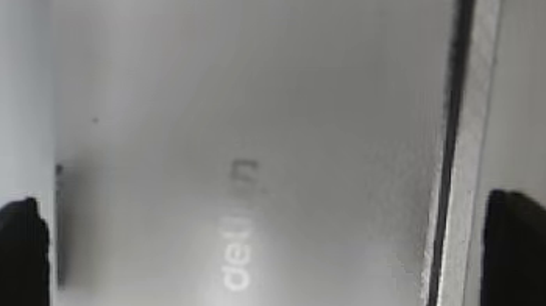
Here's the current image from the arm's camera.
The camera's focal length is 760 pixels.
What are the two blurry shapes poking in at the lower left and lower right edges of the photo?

They are most likely the fingers of the gripper.

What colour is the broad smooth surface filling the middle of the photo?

The broad smooth surface is grey.

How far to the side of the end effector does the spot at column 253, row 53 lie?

0.1 centimeters left.

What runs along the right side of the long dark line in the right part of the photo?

A pale, metallic-looking strip runs next to the dark line.

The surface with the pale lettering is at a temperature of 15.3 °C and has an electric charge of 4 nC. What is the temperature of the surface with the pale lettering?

Its temperature is 15.3 °C.

